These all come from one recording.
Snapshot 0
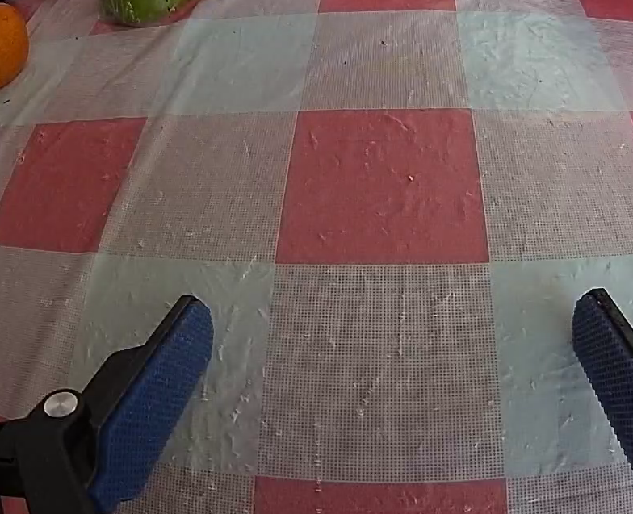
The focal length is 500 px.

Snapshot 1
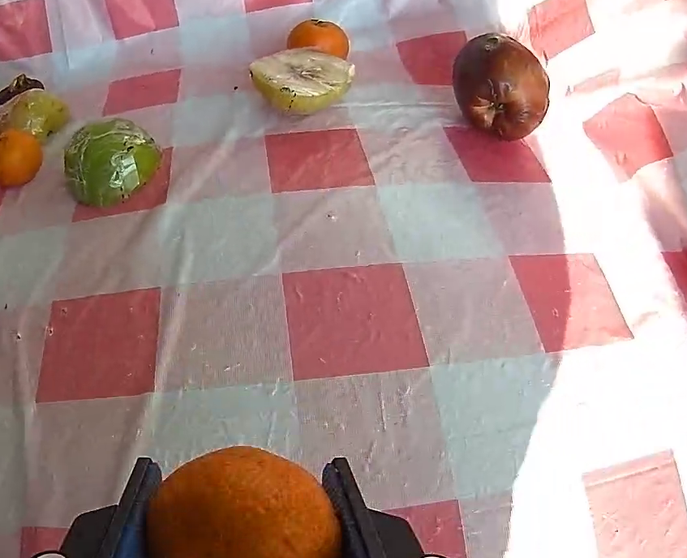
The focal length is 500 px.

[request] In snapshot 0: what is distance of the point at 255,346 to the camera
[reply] 12.6 cm.
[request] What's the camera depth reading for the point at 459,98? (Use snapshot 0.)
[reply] 15.5 cm.
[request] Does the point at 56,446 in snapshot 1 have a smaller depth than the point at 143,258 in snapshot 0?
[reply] No.
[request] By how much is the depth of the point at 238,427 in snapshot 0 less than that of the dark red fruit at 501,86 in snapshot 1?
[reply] 15.7 cm.
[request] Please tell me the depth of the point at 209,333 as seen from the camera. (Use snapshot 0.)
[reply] 12.4 cm.
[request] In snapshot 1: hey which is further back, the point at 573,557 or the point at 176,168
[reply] The point at 176,168.
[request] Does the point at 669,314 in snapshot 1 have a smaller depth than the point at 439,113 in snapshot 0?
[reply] No.
